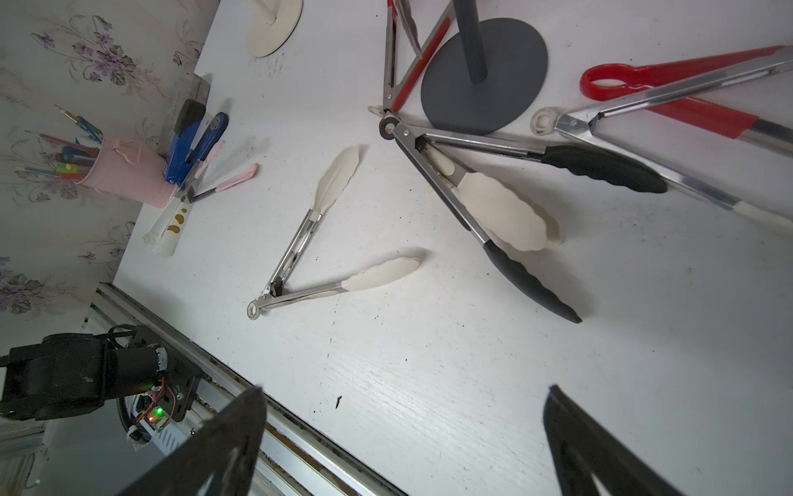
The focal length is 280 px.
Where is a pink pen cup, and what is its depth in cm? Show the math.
Position in the image: (128, 168)
Edges: (124, 197), (139, 144)
Size in pixels = √((139 − 124)² + (197 − 144)²) = 55 px
Real size ≈ 9.3 cm
Distance from the camera = focal length × real size ÷ size in pixels = 280 × 9.3 ÷ 55 = 47.3 cm
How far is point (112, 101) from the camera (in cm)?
56.3
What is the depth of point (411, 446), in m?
0.268
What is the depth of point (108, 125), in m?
0.564
